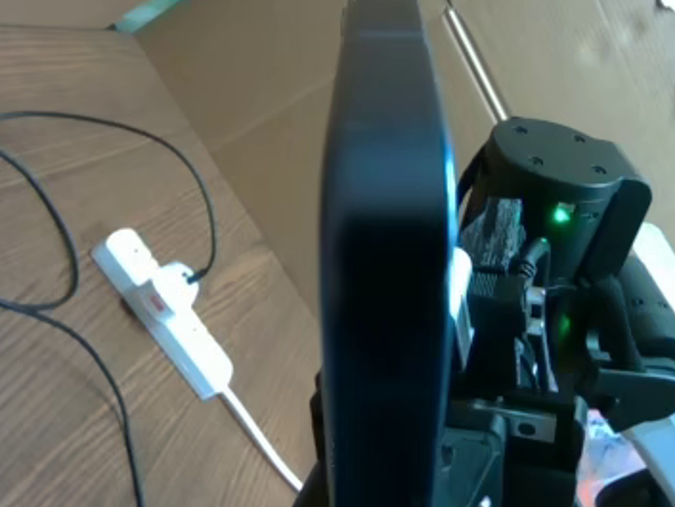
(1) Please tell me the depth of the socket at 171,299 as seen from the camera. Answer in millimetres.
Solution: 663 millimetres
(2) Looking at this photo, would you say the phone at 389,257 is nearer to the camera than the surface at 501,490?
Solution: yes
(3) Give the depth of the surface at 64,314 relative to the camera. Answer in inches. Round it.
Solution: 23 inches
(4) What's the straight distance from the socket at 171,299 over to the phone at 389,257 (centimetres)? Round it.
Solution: 64 centimetres
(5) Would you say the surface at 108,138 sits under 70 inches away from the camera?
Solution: yes
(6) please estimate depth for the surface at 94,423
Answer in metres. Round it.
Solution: 0.56 metres
